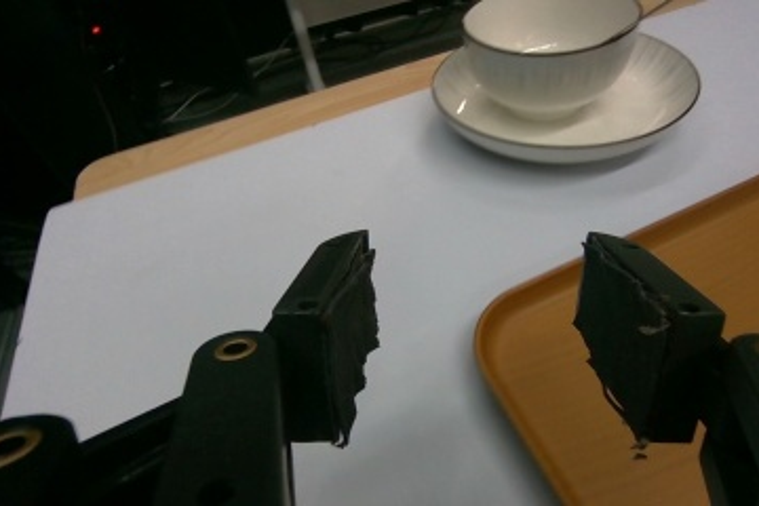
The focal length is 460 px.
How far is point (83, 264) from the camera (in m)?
0.292
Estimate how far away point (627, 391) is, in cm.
8.5
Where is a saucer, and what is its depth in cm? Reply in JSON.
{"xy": [623, 121], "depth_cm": 32.2}
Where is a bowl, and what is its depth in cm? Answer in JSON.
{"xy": [578, 28], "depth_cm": 33.6}
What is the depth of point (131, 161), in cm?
40.5
